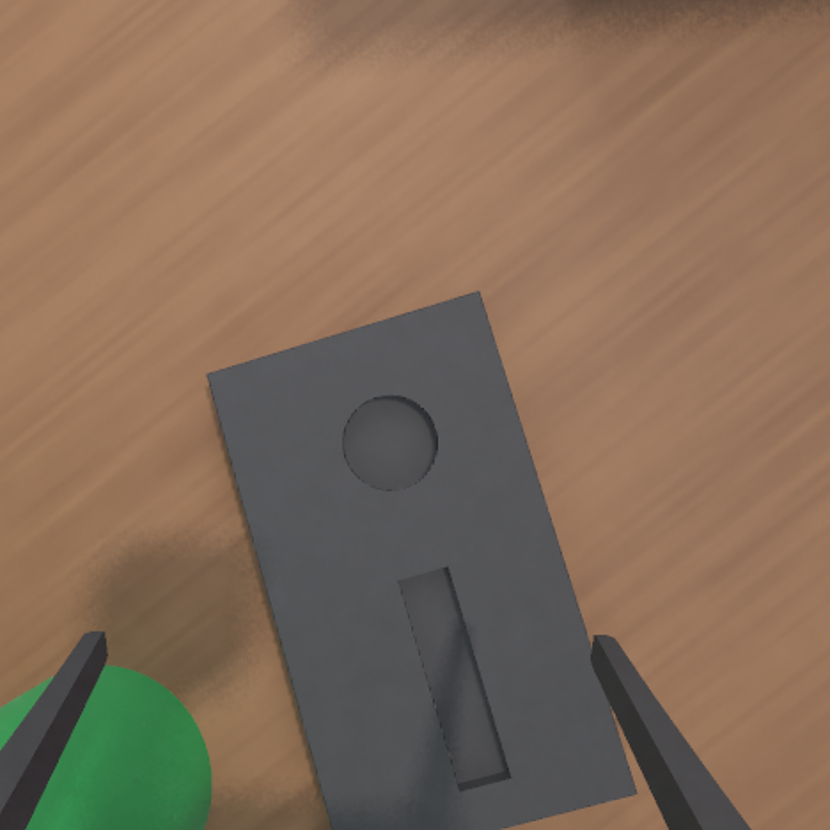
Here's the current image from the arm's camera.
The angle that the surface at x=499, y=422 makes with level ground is 0 degrees.
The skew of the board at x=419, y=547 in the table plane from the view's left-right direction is 73 degrees.
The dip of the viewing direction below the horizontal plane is 87 degrees.
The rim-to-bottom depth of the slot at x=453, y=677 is 0.4 centimeters.
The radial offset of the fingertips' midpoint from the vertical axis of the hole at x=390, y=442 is 3.3 centimeters.
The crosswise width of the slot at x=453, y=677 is 1.3 centimeters.
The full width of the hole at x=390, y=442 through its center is 2.4 centimeters.
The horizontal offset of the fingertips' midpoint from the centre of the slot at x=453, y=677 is 3.2 centimeters.
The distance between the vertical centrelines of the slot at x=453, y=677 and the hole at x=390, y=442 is 5.9 centimeters.
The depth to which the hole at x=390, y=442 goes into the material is 0.5 centimeters.
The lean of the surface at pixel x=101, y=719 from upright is 1 degree.
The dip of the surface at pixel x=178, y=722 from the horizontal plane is 89 degrees.
